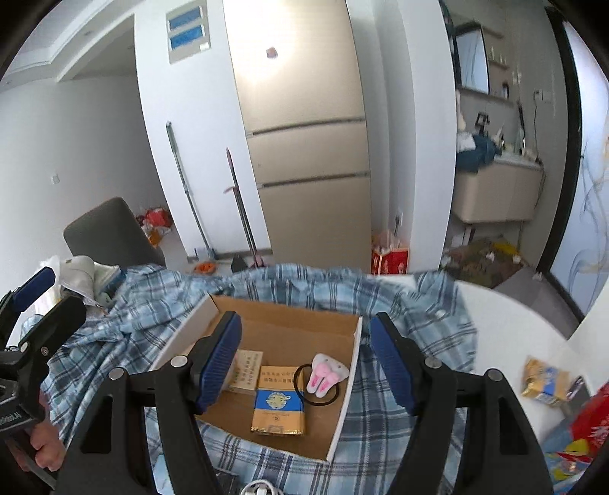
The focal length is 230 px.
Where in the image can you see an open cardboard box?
[348,377]

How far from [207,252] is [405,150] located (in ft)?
5.404

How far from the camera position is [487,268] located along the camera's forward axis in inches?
52.23

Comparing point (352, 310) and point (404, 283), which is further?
point (404, 283)

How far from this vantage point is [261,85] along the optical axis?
773 mm

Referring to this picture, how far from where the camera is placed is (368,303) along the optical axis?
320mm

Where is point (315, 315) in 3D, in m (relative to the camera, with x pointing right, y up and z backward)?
(0.015, -0.082, -0.304)

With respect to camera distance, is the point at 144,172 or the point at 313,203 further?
the point at 144,172

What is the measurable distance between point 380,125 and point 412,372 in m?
1.567

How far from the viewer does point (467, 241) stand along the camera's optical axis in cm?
158.4

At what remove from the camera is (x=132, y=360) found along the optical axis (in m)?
0.271

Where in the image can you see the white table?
[506, 331]

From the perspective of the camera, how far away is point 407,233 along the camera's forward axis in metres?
1.280

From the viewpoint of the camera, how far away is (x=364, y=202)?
1.046 metres

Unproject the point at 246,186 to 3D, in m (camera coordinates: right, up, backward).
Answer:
(-0.395, 0.466, -1.539)

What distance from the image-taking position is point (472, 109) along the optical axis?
1040mm

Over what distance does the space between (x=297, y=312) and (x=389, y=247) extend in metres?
1.181

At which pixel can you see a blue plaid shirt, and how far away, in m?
(419, 324), 0.257 m

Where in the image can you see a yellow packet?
(544, 383)

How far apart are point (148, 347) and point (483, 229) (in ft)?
7.387

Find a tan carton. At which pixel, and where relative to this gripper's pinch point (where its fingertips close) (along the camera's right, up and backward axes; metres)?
[247, 369], offset (-0.069, -0.103, -0.124)
